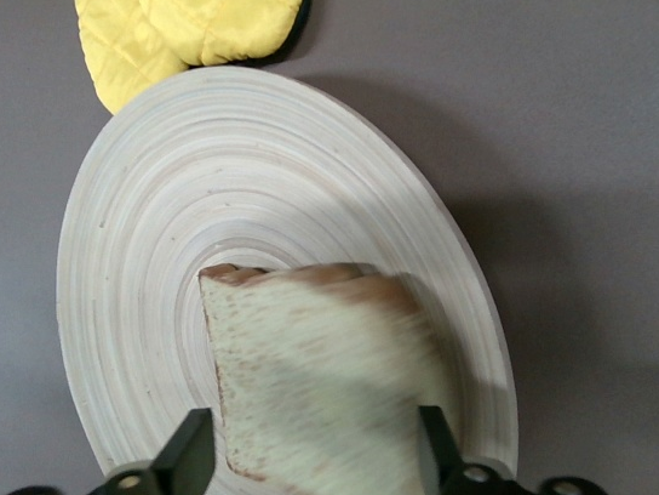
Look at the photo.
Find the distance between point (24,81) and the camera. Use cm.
39
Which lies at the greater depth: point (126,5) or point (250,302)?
point (126,5)
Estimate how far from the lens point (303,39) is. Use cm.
24
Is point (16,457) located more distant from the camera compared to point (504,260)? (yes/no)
yes
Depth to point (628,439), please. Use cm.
18
